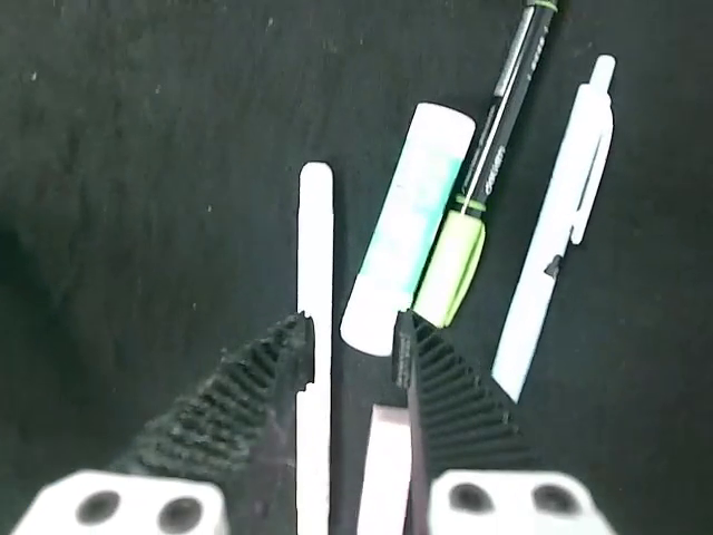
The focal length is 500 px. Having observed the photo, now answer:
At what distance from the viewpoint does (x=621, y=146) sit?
6.86 inches

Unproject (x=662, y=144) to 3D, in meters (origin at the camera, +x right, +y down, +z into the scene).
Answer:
(0.107, -0.041, 0.173)

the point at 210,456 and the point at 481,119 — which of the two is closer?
the point at 210,456

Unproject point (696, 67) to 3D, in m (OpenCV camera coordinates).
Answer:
(0.116, -0.065, 0.168)

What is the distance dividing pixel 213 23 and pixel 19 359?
0.148 meters

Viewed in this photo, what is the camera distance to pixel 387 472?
186mm

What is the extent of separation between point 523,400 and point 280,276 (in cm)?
10.4

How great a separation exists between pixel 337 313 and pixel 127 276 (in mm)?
80

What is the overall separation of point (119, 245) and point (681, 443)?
226mm

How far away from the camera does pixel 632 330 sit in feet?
0.608

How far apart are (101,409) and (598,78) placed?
220 mm

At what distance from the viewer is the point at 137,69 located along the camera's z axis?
0.583 feet

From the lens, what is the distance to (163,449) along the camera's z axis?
0.086m

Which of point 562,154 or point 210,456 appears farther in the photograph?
point 562,154

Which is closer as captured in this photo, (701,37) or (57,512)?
(57,512)

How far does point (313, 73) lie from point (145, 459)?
0.136 m

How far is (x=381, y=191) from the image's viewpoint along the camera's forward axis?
0.181 meters

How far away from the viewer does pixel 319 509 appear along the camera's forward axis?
0.201 metres

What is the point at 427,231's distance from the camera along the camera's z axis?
0.173 m

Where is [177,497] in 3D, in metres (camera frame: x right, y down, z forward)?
(-0.025, 0.035, 0.075)

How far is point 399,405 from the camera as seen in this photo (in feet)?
0.639
